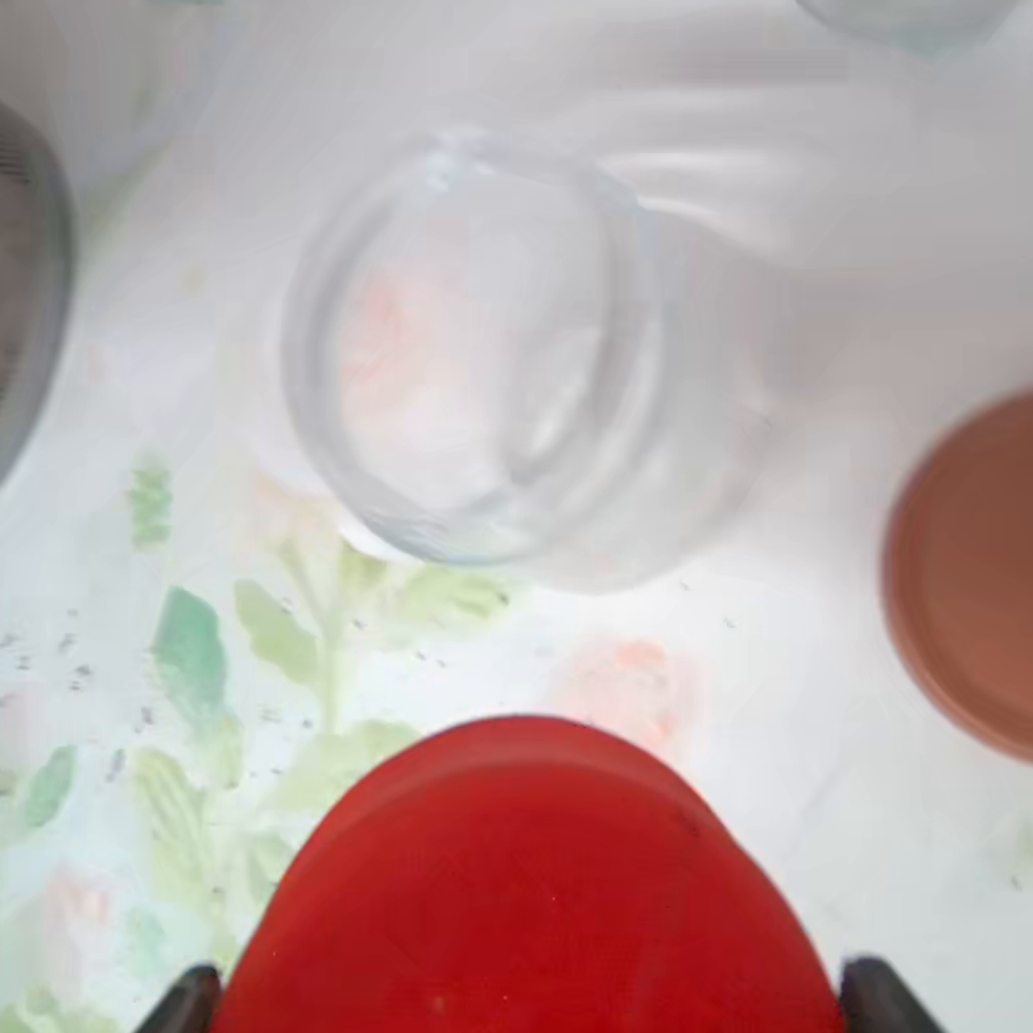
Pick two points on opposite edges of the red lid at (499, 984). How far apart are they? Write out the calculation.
Actual size ≈ 5.6 cm
Edges: (228, 984), (829, 984)
Apparent size = 829 − 228 = 601 px
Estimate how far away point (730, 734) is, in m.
0.241
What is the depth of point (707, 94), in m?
0.273
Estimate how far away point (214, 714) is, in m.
0.313
